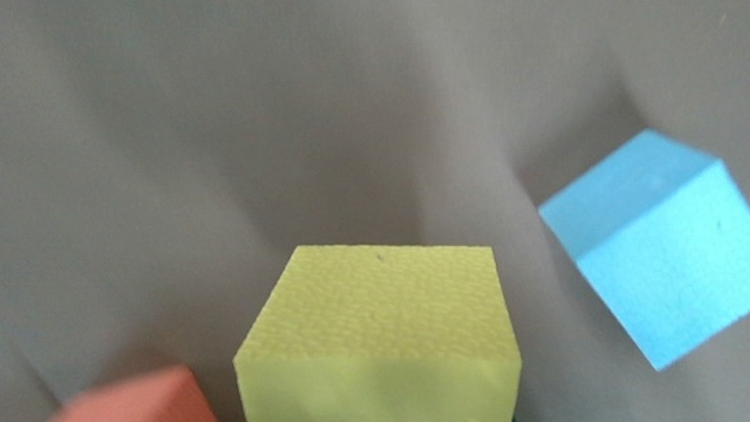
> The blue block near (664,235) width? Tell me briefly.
Roughly 0.058 metres.
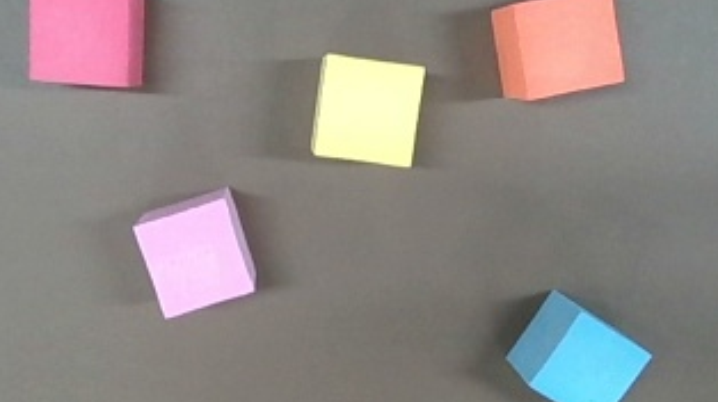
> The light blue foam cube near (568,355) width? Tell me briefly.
Roughly 0.079 metres.
